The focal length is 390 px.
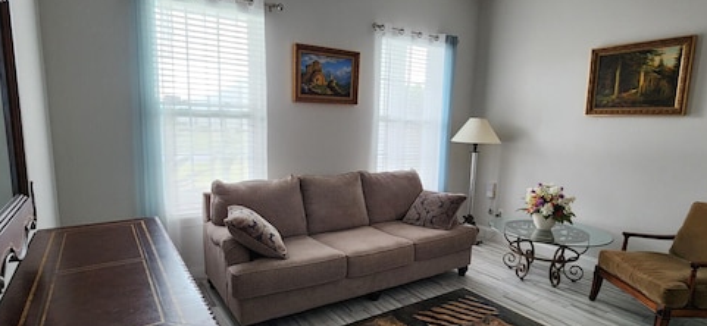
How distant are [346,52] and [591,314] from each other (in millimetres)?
2897

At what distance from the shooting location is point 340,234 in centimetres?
317

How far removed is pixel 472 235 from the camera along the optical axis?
3.36 metres

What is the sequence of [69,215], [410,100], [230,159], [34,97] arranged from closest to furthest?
[34,97], [69,215], [230,159], [410,100]

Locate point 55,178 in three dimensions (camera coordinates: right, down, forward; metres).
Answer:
(-1.95, 0.10, 2.54)

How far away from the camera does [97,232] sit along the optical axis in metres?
1.71

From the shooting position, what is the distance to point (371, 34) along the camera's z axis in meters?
3.84

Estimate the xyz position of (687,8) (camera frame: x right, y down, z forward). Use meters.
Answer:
(2.52, -1.16, 3.07)

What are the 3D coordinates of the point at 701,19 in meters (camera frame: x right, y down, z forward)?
(2.58, -1.05, 3.01)

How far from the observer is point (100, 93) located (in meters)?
2.70

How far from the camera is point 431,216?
3398 mm

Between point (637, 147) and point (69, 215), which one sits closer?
point (69, 215)

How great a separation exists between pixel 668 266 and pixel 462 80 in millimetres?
2684

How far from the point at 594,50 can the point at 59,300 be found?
4100 mm

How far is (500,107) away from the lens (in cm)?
438

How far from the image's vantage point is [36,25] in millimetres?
2338

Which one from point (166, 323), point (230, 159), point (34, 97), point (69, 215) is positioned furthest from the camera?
point (230, 159)

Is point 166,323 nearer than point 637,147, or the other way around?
point 166,323

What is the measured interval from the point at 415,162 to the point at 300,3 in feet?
6.44

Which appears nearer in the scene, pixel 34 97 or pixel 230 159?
pixel 34 97

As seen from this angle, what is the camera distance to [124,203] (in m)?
2.83

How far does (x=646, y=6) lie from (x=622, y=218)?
175 cm

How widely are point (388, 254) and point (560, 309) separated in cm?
134
